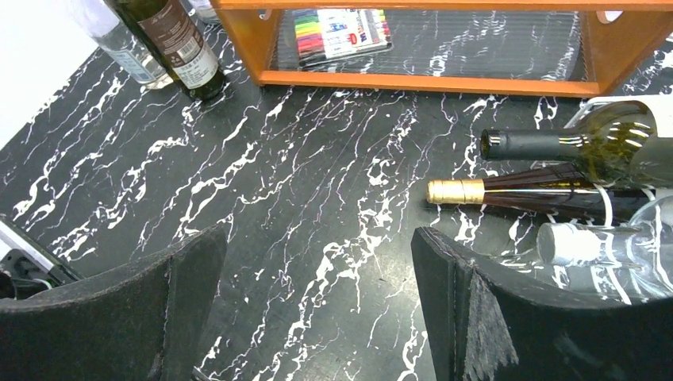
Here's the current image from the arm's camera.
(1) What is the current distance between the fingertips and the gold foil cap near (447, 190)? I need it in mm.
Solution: approx 286 millimetres
